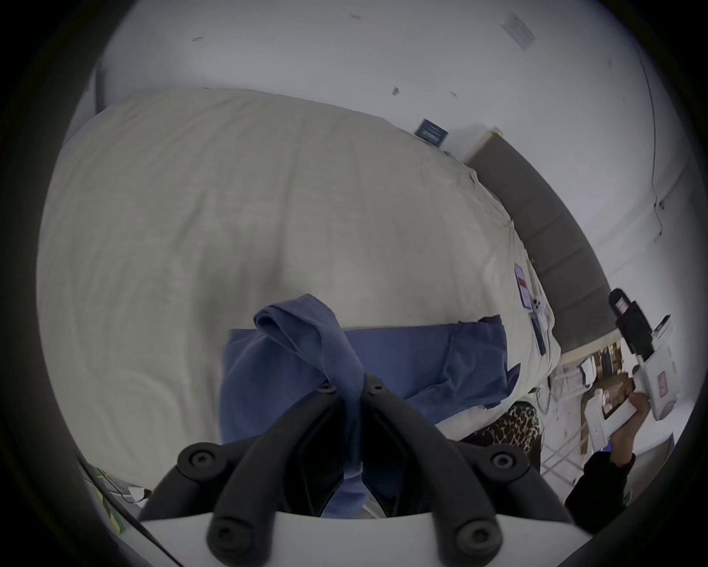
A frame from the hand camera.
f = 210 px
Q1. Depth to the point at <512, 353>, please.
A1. around 40.4 cm

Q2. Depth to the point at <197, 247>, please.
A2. around 22.1 cm

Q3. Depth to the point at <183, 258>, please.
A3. around 20.6 cm

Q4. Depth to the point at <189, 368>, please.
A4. around 16.3 cm

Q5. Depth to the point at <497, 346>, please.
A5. around 29.1 cm

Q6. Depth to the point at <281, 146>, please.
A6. around 37.8 cm

